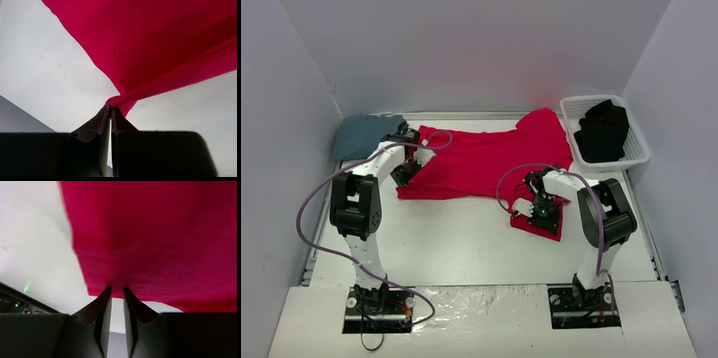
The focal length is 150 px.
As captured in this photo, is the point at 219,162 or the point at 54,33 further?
the point at 219,162

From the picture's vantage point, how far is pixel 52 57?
0.601 feet

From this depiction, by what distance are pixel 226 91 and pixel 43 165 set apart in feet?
0.608

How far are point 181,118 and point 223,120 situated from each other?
5.1 centimetres

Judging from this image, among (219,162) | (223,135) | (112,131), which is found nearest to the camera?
(112,131)

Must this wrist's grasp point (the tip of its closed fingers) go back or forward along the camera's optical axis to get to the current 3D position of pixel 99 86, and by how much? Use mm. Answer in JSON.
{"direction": "forward", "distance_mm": 50}

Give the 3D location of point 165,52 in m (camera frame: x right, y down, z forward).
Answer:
(0.047, -0.037, 0.138)

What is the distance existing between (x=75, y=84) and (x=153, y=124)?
137mm

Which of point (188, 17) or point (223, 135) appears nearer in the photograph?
point (188, 17)

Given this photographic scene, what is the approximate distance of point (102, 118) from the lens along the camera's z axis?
10.3 centimetres

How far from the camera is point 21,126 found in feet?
1.151

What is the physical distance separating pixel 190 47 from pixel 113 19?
7.4 centimetres

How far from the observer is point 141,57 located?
148mm

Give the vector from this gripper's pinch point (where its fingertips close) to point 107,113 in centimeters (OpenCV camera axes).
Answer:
(-0.2, 0.1, -3.4)

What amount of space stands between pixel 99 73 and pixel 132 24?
76 millimetres

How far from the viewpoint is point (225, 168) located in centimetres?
27.4

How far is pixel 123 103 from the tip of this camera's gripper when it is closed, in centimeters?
1.2

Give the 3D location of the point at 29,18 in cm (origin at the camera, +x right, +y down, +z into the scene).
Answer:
(-9.3, -7.7, 15.1)

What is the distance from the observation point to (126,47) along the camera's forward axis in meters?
0.144

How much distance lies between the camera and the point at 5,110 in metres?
0.336

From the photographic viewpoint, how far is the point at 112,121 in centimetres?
10.2

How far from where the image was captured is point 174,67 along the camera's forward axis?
146mm

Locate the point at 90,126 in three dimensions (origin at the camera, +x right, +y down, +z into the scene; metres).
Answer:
(-0.016, 0.022, 0.089)

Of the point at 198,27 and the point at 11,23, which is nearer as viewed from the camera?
the point at 198,27

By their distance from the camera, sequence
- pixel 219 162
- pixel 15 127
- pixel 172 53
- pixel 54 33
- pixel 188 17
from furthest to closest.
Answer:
1. pixel 15 127
2. pixel 219 162
3. pixel 54 33
4. pixel 172 53
5. pixel 188 17

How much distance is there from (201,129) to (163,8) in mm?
181

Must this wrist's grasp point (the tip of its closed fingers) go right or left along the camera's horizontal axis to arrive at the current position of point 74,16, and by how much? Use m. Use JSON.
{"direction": "left", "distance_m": 0.035}
